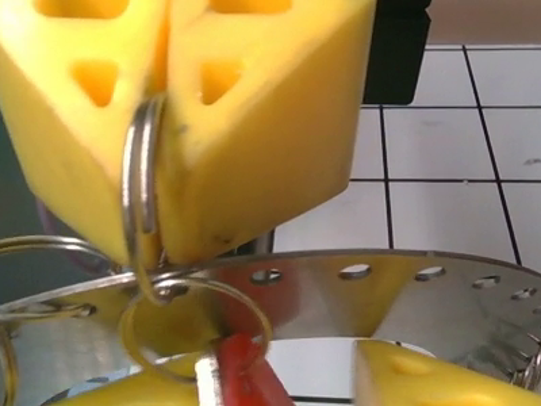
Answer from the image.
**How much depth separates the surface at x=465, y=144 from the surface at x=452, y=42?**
11.9 centimeters

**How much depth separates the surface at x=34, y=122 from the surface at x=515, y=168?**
42.1 centimeters

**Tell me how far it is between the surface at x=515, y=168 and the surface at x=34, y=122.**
49.2 centimeters

